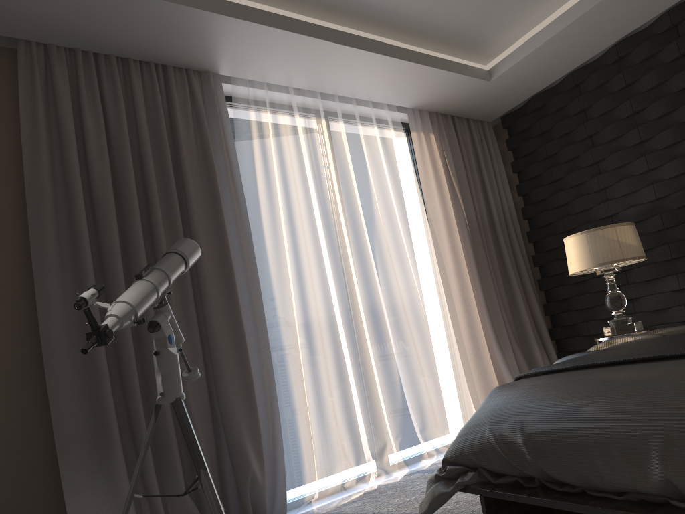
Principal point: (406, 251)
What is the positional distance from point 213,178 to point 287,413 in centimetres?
133

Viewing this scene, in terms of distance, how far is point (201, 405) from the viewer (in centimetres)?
278

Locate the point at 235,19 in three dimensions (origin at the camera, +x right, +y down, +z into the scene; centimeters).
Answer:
(-85, -115, 292)

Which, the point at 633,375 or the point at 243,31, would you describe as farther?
the point at 243,31

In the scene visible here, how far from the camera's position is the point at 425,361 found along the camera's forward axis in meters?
3.98

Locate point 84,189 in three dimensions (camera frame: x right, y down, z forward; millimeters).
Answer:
(-1547, -294, 2822)

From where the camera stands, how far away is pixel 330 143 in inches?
155

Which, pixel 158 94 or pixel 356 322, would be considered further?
pixel 356 322

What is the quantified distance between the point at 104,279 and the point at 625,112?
3.31 metres

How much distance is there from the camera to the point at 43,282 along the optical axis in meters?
2.57

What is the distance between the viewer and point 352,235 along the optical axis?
12.6ft

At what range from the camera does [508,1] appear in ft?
11.7

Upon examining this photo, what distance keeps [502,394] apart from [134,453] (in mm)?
1685

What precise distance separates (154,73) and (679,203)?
3163mm

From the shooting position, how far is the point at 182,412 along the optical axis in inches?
84.6

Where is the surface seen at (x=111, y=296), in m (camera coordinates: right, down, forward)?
(-1.35, 0.21, 2.69)

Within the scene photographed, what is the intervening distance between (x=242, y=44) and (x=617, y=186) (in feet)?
8.48

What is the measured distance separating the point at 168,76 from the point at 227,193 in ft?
2.31

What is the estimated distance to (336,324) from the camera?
3505mm

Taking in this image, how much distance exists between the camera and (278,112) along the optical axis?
11.9ft

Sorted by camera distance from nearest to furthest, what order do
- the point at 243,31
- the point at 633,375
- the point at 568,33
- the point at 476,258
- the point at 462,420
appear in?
the point at 633,375 → the point at 243,31 → the point at 568,33 → the point at 462,420 → the point at 476,258

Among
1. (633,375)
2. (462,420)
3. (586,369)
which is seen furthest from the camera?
(462,420)
